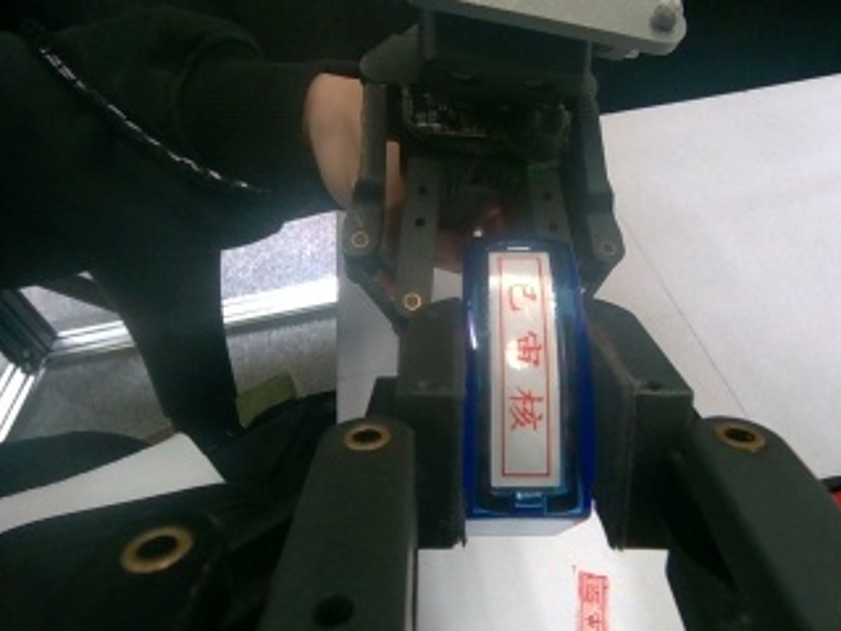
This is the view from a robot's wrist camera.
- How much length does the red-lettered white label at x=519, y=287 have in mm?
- 38 mm.
